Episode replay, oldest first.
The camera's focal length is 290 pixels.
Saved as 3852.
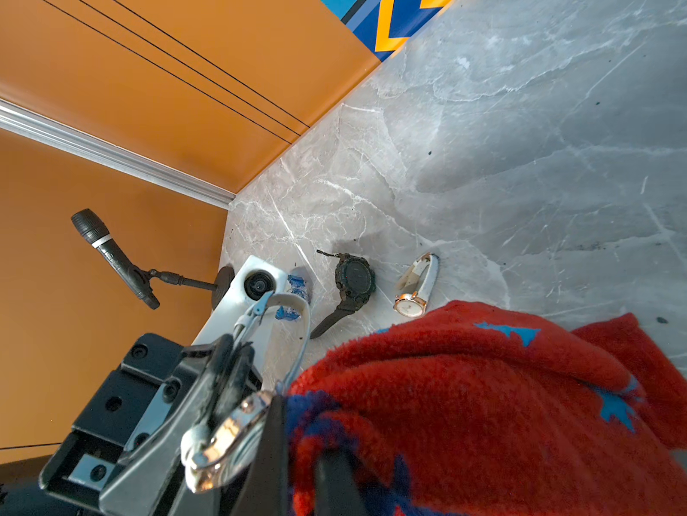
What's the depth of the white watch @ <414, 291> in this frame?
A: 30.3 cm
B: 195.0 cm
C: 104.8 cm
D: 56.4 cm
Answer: A
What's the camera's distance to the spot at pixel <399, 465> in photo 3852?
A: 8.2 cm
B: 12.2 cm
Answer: A
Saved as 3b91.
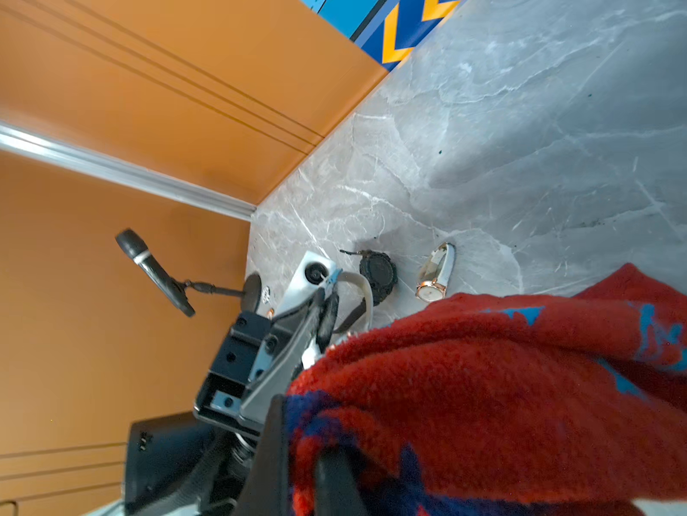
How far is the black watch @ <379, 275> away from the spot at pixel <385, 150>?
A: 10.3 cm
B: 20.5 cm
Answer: B
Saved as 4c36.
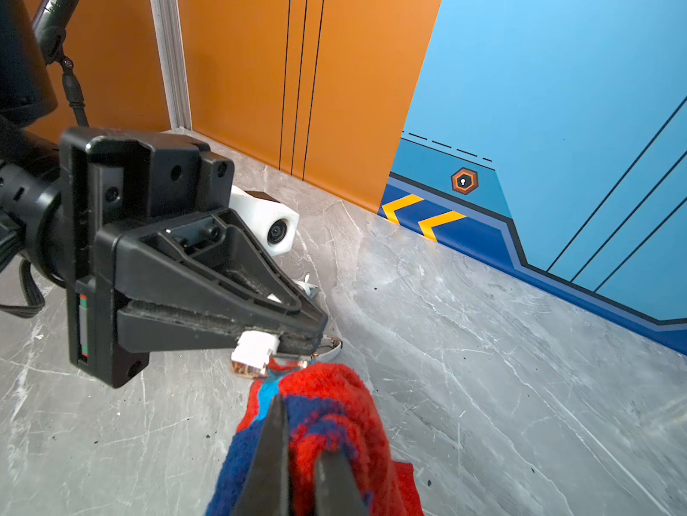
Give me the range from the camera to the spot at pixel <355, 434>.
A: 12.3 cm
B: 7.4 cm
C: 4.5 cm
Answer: B
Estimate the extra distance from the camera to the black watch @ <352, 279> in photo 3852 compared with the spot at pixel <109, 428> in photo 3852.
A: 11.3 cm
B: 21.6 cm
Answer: B
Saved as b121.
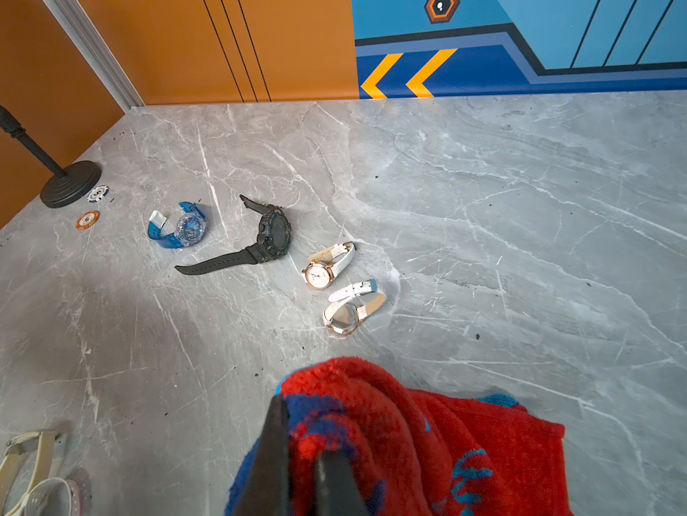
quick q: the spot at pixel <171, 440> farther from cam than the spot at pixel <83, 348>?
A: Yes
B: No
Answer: B
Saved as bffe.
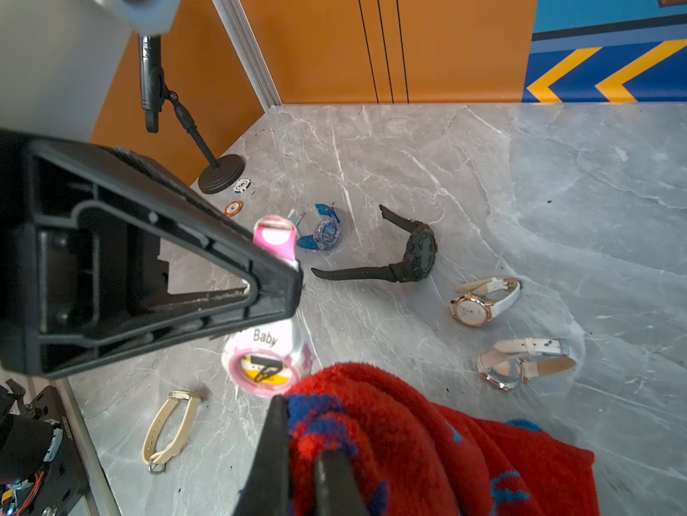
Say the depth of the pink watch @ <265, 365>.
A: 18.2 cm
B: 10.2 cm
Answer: B
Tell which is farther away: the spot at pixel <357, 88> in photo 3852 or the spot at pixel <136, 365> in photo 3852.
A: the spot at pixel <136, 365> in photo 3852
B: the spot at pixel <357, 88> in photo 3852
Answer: B
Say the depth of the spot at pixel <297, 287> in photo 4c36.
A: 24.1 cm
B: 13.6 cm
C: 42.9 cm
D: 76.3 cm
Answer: B
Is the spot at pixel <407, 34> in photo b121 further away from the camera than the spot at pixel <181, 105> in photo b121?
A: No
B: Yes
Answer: A
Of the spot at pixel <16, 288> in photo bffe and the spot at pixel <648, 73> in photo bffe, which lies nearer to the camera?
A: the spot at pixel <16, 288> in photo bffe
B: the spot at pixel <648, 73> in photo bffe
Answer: A
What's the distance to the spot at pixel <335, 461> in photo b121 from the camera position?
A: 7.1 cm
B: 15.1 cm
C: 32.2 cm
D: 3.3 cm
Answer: A
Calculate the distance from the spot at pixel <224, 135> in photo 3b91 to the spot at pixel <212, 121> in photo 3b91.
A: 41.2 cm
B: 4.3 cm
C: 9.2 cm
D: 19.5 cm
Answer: B
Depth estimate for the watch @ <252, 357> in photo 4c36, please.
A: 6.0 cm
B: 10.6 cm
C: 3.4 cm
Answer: B
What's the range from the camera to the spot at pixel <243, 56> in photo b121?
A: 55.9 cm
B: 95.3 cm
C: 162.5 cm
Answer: A
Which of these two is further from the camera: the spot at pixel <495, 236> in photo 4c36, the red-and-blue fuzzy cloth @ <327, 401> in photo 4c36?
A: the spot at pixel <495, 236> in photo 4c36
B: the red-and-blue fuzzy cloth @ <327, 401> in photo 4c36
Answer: A
